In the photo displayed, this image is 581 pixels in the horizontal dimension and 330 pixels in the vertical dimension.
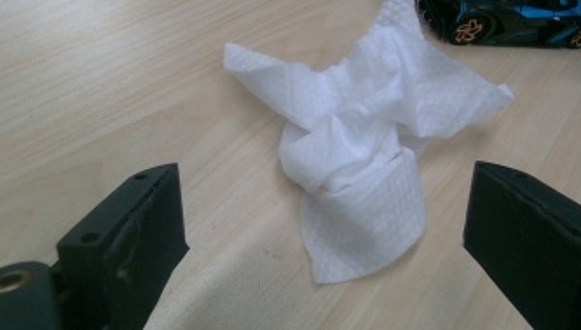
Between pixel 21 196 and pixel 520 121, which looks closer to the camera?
pixel 21 196

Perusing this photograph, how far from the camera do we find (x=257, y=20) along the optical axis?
22.6cm

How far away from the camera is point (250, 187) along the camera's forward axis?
16.2cm

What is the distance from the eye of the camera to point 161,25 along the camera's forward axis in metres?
0.210

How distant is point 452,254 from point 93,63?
19.0 cm

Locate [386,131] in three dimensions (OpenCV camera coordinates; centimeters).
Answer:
(3.8, -1.3, 15.0)

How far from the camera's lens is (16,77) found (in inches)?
6.87

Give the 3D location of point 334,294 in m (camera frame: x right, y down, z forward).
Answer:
(0.016, 0.049, 0.143)

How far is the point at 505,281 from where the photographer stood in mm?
82

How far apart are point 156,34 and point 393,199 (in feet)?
0.504

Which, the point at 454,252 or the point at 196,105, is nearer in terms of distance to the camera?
the point at 454,252

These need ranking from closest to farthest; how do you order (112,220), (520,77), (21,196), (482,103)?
(112,220)
(21,196)
(482,103)
(520,77)

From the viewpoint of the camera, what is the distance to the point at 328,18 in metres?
0.238

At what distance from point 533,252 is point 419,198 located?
0.080m

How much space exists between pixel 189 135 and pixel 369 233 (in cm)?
9.0

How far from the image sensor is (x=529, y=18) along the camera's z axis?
235 millimetres

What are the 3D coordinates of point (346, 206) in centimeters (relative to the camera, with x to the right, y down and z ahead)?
(2.1, 1.5, 14.0)

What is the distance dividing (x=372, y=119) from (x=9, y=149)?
0.148 m

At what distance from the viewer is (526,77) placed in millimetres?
237

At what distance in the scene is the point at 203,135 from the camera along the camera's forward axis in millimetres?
173

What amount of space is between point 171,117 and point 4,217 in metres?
0.075

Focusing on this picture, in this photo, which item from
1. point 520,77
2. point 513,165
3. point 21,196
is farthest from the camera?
point 520,77

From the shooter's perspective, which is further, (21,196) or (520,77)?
(520,77)
